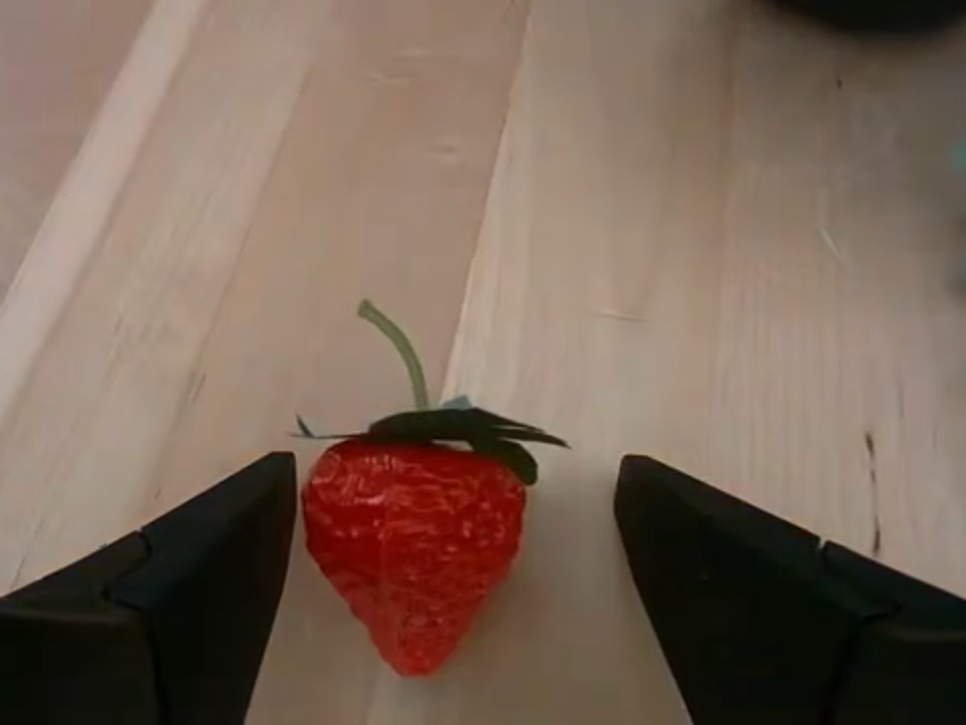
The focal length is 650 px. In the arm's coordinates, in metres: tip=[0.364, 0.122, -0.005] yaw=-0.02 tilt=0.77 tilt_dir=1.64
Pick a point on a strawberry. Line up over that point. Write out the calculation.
Strawberry: pixel (417, 544)
Where the gripper would land: (463, 484)
Error right in the image ~ -0.007 m
Error up in the image ~ -0.013 m
Image right, in the arm's axes = (cos(yaw), sin(yaw)) = (cos(-0.02), sin(-0.02)) = (1.000, -0.020)
Image up, in the arm's axes = (-sin(yaw), cos(yaw)) = (0.020, 1.000)
Move = error right * image right + error up * image up = -0.007 * (1.000, -0.020) + (-0.013) * (0.020, 1.000) = (-0.007, -0.013) m
Target = tip + move = (0.364, 0.122) + (-0.007, -0.013) = (0.357, 0.109) m
Length of the move = sqrt((-0.007)**2 + (-0.013)**2) = 0.015 m
Lined up already (within 0.02 m)? 0.015 < 0.02, so yes
